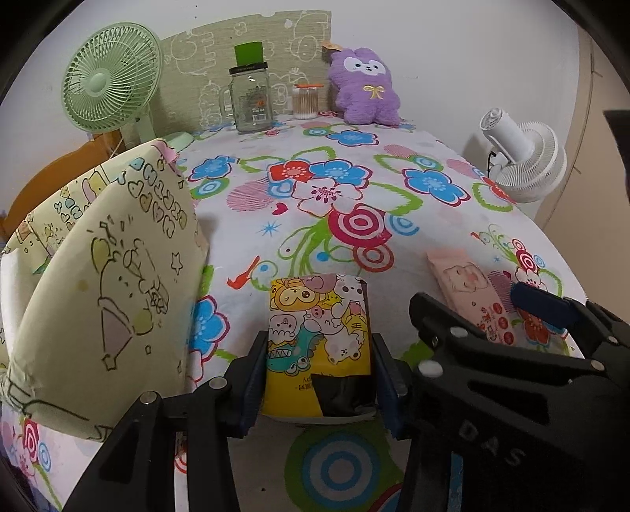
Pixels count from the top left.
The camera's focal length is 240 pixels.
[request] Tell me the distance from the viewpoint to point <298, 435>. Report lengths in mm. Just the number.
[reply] 97
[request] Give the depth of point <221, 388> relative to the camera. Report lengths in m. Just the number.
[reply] 0.071
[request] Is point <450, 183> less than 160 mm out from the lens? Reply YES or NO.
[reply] NO
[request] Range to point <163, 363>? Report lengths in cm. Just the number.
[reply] 8.9
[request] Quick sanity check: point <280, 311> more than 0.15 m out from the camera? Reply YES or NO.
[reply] NO
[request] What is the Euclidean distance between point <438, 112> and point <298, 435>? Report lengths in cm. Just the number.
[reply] 76.5
